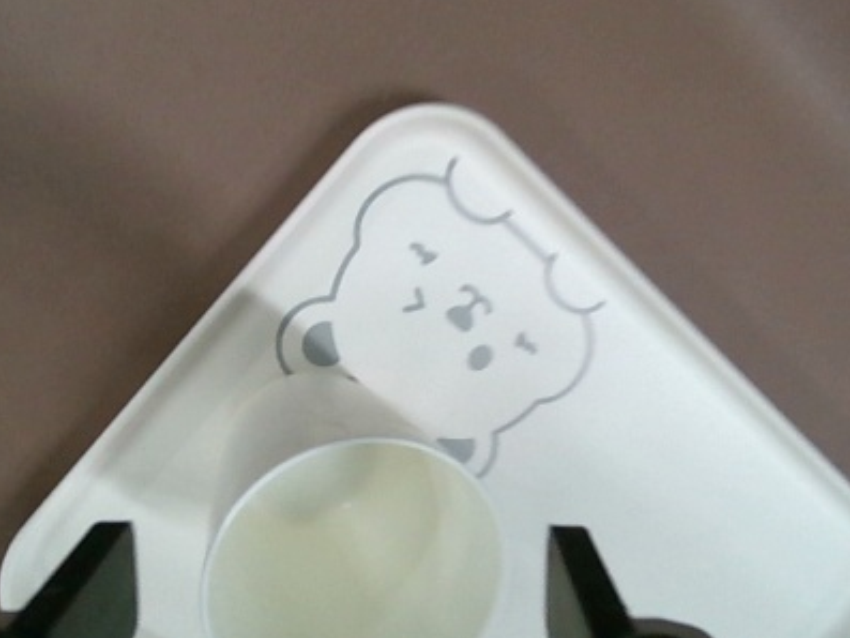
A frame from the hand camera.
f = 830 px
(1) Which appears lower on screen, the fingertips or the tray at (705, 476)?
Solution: The fingertips
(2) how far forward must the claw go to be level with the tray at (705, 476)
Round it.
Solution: 0.15 metres
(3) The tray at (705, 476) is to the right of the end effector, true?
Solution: Yes
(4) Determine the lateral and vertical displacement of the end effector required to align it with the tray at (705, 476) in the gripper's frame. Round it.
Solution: 0.13 metres to the right, then 0.03 metres down
